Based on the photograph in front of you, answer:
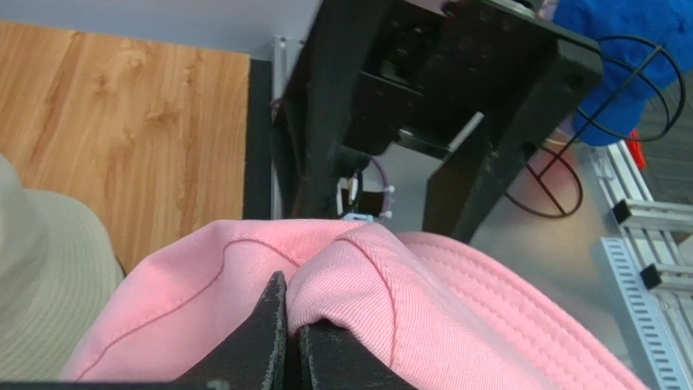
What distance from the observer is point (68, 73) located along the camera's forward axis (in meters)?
0.718

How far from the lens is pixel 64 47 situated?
0.745m

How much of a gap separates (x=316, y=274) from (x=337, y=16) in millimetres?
115

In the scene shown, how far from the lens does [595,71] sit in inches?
8.43

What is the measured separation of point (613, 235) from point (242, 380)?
838mm

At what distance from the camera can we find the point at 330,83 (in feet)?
0.699

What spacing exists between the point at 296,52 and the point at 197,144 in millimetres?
260

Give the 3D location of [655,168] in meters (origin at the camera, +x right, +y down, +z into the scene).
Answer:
(1.275, -0.105, 2.349)

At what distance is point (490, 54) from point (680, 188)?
2.451 metres

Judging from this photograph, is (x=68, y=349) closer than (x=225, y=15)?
Yes

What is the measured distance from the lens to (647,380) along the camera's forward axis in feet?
2.213

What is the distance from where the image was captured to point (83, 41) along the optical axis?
76.3 centimetres

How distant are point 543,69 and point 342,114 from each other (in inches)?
3.15

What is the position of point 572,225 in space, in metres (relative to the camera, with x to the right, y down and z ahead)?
(0.323, 0.046, 0.800)

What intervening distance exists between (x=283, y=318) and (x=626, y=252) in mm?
794

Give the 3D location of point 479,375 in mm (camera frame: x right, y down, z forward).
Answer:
(29, 39, 118)

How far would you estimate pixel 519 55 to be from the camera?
225 millimetres

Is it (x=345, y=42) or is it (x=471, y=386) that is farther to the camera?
(x=345, y=42)

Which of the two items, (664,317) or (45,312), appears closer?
(45,312)

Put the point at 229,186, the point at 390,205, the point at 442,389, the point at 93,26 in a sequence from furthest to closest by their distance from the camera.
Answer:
the point at 93,26 > the point at 390,205 > the point at 229,186 > the point at 442,389

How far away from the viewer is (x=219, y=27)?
846 millimetres

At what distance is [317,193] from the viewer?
8.80 inches

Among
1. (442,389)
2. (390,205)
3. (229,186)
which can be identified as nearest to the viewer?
(442,389)
